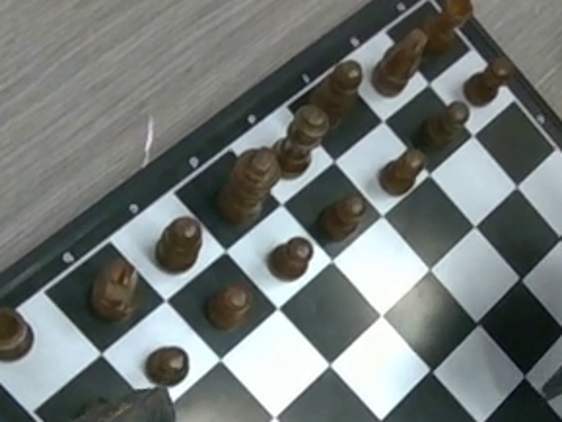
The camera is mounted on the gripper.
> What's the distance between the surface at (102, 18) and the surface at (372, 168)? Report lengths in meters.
about 0.132 m
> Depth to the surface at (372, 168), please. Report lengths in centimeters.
about 37.8 cm
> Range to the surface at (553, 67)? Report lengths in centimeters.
about 43.5 cm
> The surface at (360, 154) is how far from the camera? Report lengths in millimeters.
about 378 mm
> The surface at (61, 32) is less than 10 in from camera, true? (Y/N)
N
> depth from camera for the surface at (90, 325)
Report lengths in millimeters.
about 334 mm
